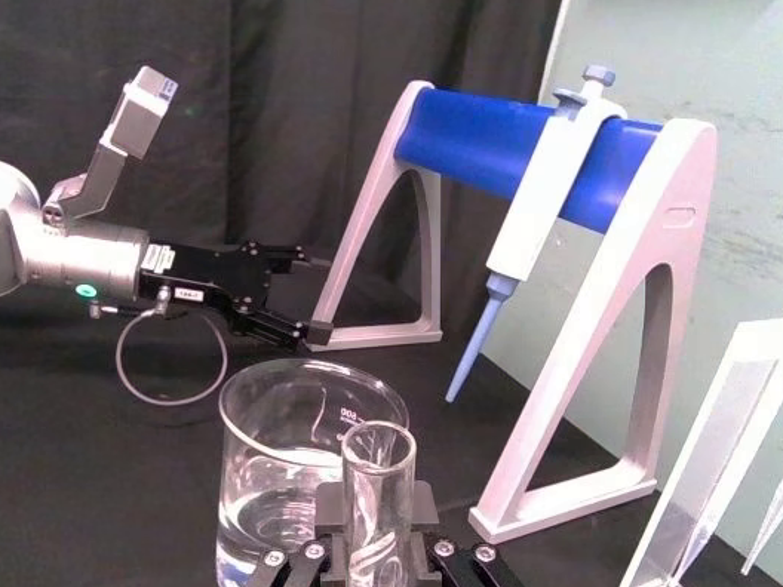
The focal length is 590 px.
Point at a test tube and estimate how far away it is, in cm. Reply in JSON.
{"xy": [378, 449], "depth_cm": 14.1}
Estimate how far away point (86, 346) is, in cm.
56.4
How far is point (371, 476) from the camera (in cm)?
13.0
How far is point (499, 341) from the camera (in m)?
1.13
